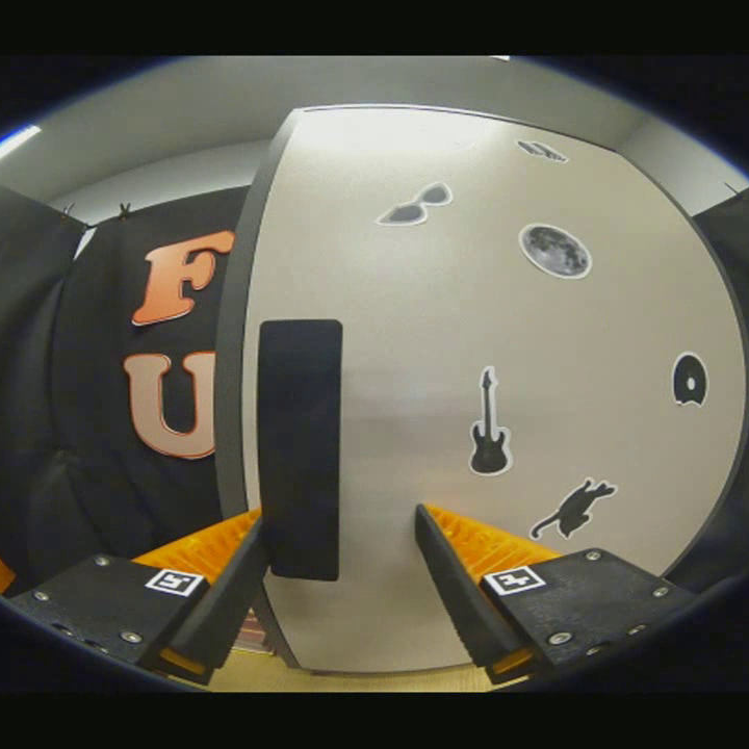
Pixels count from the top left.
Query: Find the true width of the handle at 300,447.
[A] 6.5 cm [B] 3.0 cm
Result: B
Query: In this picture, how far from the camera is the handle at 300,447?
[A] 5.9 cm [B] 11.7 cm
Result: B
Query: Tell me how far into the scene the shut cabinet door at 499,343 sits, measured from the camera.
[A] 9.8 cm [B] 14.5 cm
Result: B
